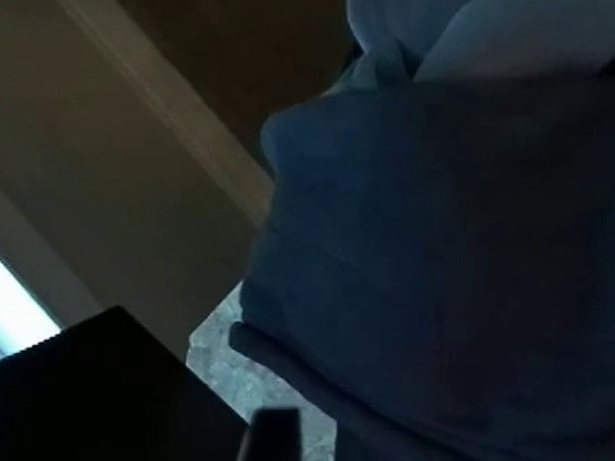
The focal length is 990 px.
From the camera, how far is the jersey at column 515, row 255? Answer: 34.3 centimeters
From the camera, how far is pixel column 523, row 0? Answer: 35.7 centimeters
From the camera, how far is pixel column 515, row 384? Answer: 33.5 centimeters
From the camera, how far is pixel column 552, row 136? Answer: 35.4 centimeters
